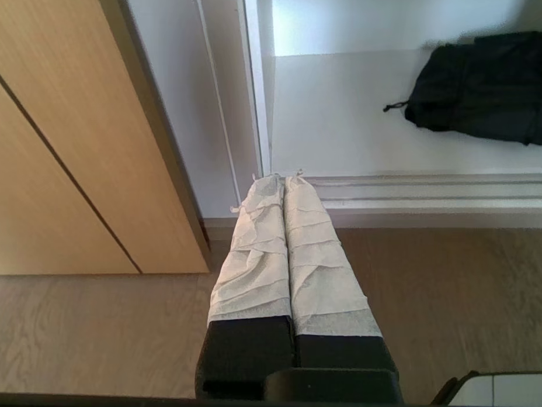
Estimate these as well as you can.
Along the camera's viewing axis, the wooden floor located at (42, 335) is 76.4 centimeters out.
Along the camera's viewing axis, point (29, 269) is 80.8 centimeters out.
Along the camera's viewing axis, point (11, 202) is 60.5 centimeters out.
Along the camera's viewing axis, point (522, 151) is 89.8 centimeters out.
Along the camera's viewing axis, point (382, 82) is 106.8 centimeters out.
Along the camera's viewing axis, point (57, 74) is 41.0 centimeters out.
